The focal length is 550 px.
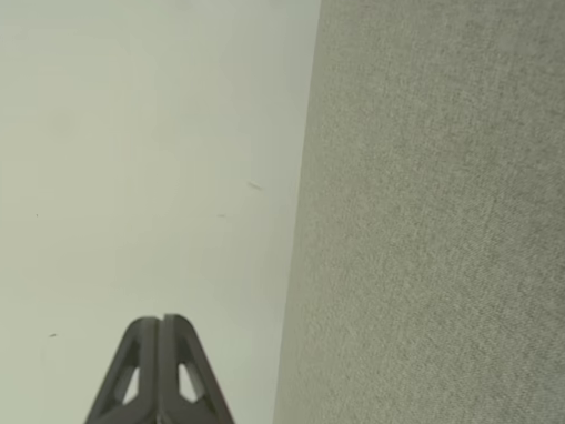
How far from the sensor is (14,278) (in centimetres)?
57.8

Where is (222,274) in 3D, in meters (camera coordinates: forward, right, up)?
(0.630, -0.070, -0.071)

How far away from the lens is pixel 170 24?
54.2 centimetres

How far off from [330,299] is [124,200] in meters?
0.32

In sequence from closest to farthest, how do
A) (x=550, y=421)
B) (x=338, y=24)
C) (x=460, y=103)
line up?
(x=550, y=421) → (x=460, y=103) → (x=338, y=24)

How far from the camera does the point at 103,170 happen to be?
567 millimetres

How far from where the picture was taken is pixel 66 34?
0.52 meters

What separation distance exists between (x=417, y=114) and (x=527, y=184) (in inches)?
2.99

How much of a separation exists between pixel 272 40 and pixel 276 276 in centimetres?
24.8

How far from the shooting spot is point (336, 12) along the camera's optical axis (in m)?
0.37

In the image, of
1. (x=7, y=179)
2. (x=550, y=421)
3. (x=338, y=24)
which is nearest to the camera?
(x=550, y=421)

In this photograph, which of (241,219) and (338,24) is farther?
(241,219)

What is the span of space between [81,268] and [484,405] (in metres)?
0.49

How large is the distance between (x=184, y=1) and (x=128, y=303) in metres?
0.32

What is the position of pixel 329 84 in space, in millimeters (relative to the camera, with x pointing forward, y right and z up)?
(375, 26, 78)

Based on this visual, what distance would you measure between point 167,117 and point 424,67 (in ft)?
1.18

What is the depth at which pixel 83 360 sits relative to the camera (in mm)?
625

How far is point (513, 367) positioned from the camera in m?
0.19

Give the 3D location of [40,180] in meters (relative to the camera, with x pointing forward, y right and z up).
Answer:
(0.555, -0.254, 0.037)

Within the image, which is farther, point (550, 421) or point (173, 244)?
point (173, 244)

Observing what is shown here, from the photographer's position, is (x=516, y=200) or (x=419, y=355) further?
(x=419, y=355)

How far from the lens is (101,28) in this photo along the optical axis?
0.53m

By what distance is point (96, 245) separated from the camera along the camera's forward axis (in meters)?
0.59
